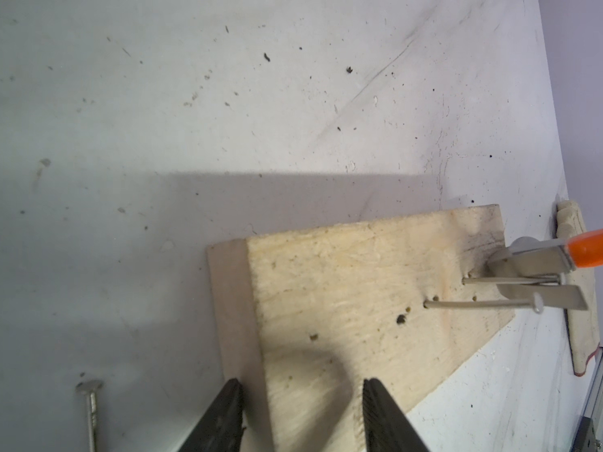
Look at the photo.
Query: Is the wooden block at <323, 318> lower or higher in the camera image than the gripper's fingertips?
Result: higher
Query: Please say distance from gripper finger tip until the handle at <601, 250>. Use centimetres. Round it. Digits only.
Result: 17
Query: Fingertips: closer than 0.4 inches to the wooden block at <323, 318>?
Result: no
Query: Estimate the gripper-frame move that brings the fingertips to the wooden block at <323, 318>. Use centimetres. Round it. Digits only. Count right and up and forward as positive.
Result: [1, 2, 1]
